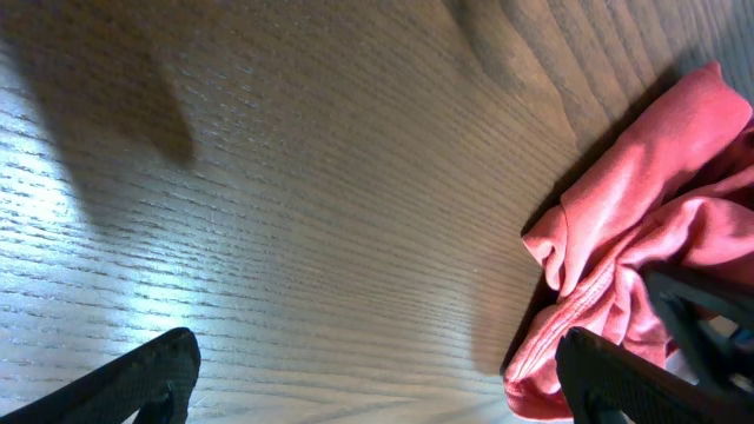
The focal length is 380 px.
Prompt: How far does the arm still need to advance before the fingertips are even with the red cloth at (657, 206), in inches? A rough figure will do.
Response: Approximately 5 inches.

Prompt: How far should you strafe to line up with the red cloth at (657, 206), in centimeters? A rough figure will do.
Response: Right 15 centimeters.

